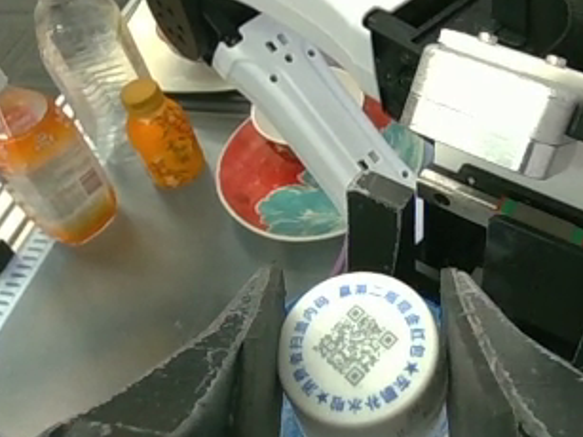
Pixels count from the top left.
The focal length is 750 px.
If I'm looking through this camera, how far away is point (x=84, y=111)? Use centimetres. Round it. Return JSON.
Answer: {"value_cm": 83}
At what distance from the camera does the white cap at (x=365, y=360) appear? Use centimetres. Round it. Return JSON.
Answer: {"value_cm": 12}
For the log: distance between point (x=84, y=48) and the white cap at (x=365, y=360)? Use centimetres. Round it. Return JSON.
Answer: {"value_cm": 72}
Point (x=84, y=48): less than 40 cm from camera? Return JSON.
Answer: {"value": false}
